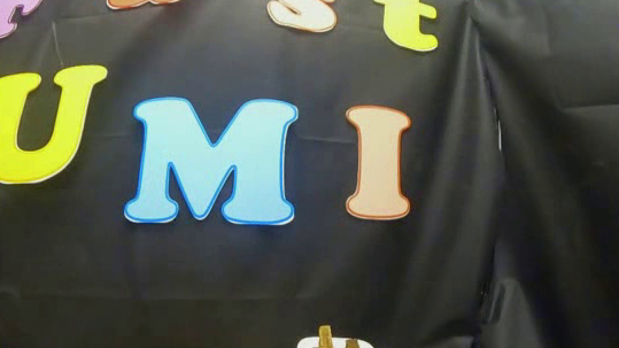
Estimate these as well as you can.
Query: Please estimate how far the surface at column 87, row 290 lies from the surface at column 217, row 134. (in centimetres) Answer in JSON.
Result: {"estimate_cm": 48.6}
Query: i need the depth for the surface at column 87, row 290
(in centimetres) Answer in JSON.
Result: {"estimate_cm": 66.2}
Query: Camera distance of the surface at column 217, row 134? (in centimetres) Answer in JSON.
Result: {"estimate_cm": 80.4}
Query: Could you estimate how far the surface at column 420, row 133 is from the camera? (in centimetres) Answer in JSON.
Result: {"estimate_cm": 95.0}
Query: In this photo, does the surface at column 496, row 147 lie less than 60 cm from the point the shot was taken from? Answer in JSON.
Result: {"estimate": false}
